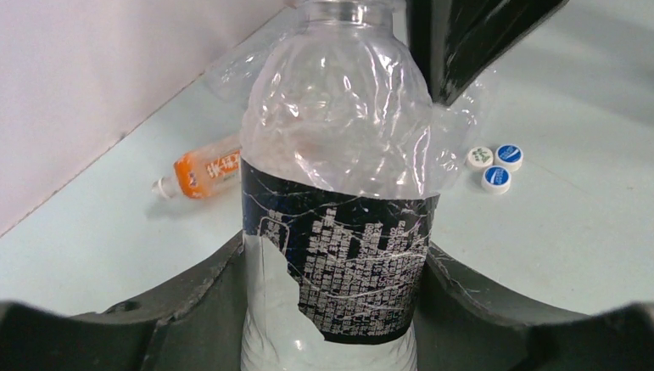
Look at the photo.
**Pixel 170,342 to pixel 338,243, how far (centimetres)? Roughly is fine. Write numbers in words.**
Four centimetres.

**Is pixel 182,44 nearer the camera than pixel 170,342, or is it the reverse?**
Pixel 170,342.

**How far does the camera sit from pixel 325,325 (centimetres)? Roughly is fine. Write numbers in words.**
Ten centimetres.

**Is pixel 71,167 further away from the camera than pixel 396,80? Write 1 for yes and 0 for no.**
1

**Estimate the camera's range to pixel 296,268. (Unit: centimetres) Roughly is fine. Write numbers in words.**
Nine centimetres.

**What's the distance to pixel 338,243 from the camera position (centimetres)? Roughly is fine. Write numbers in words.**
Nine centimetres.

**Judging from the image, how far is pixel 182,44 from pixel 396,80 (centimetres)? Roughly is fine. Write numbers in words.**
Sixty-five centimetres.

